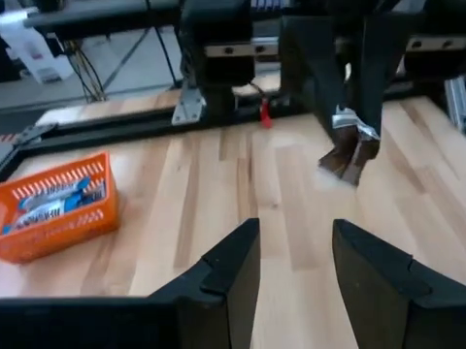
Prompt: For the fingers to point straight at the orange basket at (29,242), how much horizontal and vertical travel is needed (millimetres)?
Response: left: 286 mm, then down: 137 mm

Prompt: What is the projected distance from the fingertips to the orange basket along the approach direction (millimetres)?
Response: 213 mm

